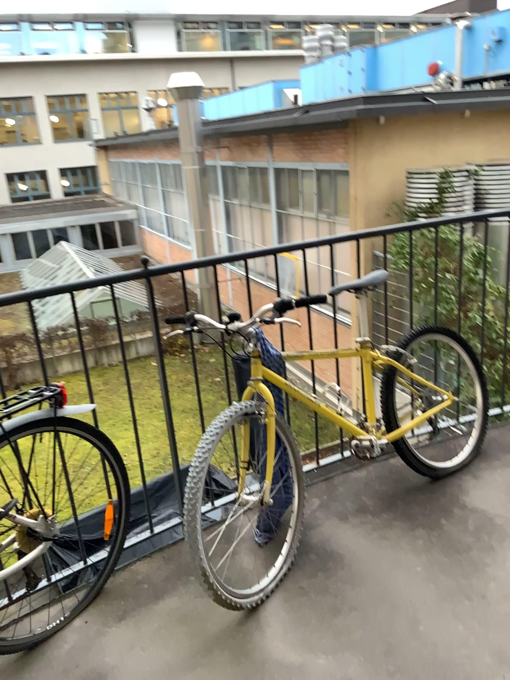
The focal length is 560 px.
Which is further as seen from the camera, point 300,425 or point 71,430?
point 300,425

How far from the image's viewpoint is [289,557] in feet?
6.33

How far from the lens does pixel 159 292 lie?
6.36 ft

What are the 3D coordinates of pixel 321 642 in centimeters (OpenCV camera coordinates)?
(19, 89, 162)

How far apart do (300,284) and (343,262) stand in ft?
0.63

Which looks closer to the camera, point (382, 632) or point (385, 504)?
point (382, 632)

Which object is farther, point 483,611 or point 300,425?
point 300,425

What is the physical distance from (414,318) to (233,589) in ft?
4.31

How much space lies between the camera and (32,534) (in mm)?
1691

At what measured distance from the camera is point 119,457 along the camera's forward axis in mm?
1938

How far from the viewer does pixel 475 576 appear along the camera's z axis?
1.80 meters

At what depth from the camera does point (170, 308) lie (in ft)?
6.44

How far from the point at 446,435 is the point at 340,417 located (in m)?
0.74

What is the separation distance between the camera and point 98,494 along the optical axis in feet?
5.90

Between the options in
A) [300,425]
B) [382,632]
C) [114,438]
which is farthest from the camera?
[300,425]

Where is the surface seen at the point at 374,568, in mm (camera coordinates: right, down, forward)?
(399, 780, 1866)

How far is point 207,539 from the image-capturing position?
1.94 meters

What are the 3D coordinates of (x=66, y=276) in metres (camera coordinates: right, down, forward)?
(-0.59, -0.18, 1.77)

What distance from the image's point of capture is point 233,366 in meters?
2.01

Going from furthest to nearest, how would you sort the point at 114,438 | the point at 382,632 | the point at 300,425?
1. the point at 300,425
2. the point at 114,438
3. the point at 382,632

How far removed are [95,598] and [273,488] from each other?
2.27 feet

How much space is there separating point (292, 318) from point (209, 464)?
72cm

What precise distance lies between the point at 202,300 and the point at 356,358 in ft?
2.13
